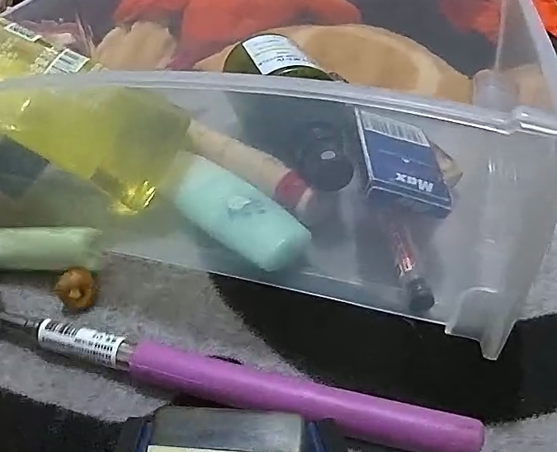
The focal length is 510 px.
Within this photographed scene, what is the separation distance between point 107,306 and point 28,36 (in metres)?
0.106

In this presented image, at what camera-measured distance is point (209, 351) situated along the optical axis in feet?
0.482

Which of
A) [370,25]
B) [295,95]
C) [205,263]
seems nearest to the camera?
[295,95]

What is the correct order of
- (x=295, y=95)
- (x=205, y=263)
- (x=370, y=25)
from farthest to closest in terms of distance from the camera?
(x=370, y=25) → (x=205, y=263) → (x=295, y=95)

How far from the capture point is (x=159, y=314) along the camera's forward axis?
159mm

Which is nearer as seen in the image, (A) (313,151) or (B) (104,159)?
(A) (313,151)

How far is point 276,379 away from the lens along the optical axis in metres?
0.127

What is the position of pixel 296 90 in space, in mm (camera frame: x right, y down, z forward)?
(4, -30, 108)

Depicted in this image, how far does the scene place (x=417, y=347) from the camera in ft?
0.473

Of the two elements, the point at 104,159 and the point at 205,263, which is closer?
the point at 104,159

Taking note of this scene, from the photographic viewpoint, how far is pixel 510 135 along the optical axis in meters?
0.096

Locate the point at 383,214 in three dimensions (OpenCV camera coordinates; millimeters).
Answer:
(26, -3, 127)

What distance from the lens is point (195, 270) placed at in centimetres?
17.2

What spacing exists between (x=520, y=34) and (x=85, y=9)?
24.9 cm

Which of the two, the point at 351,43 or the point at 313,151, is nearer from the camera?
the point at 313,151

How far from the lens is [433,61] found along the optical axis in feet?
0.792

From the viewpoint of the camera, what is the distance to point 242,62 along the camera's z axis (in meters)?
0.209

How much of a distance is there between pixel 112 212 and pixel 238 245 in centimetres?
4.5

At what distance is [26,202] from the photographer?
17.8 centimetres

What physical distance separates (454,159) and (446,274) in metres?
0.038

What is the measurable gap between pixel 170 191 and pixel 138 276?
0.039 metres

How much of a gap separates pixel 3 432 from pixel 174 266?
80 mm

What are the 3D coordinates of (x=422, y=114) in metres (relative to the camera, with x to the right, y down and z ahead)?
(0.030, -0.024, 0.101)
